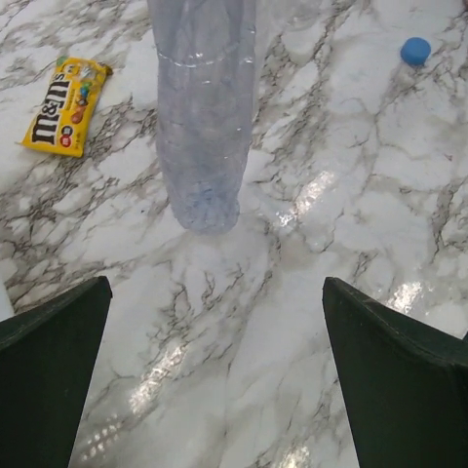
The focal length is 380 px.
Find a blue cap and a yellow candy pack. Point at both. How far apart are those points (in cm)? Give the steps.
Blue cap: pixel (415, 51), depth ≈ 44.9 cm
Yellow candy pack: pixel (58, 131), depth ≈ 38.7 cm
Offset in the image plane ≈ 41.2 cm
Depth offset = 44.9 - 38.7 = 6.2 cm
Total distance = √(offset in the image plane² + depth offset²) = √(41.2² + 6.2²) = 41.7 cm
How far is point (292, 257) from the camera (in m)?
0.369
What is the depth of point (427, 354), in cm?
7.6
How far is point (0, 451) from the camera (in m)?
0.082
